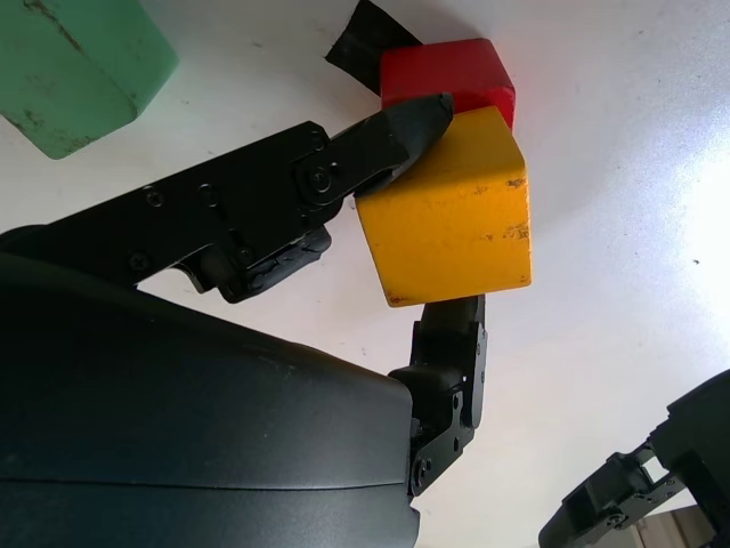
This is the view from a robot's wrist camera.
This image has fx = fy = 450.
What distance separates the spot at pixel (638, 129) from the camera, in millimeters?
211 millimetres, roughly.
What distance separates the spot at pixel (698, 49) from the camera, in millimeters?
185 millimetres, roughly.
What distance separates the spot at pixel (469, 47) from the camera, in millimeters?
176 millimetres, roughly.
